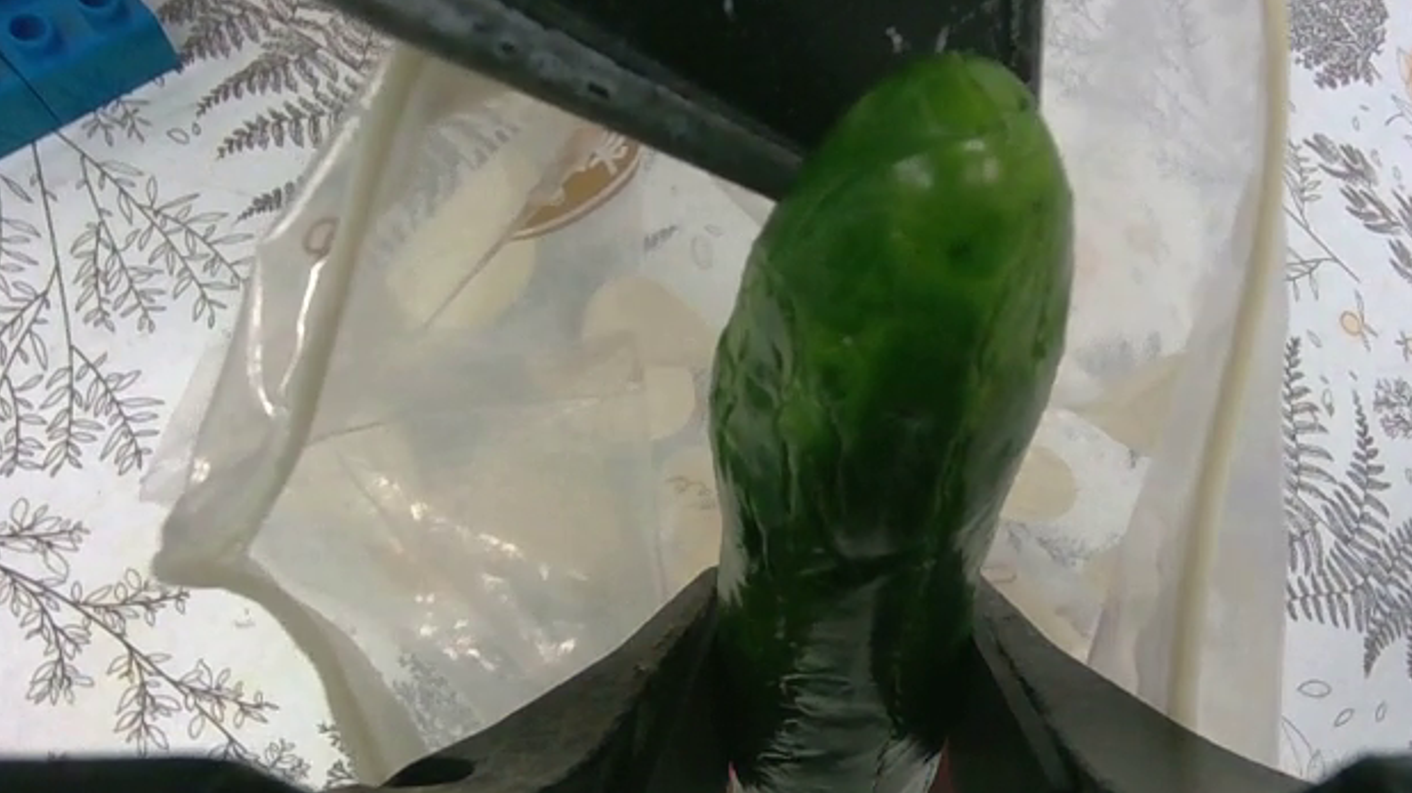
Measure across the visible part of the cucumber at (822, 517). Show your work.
Physical size ≈ 2.7 cm
Opposite edges: (720, 493), (982, 557)
Apparent size = √((982 − 720)² + (557 − 493)²) = 270 px
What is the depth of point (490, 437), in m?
0.25
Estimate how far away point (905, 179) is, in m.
0.07
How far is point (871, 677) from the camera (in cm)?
10.8
